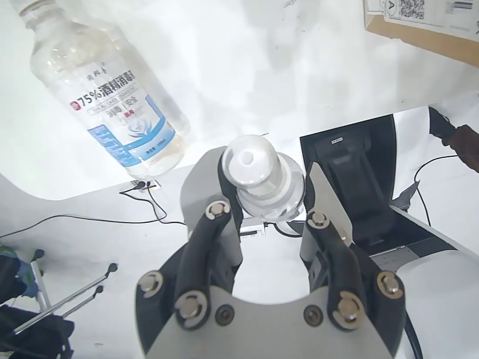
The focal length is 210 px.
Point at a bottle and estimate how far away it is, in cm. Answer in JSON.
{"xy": [76, 60], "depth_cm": 15.0}
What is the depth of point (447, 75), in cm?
24.6
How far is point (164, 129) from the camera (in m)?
0.21
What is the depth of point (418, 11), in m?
0.14
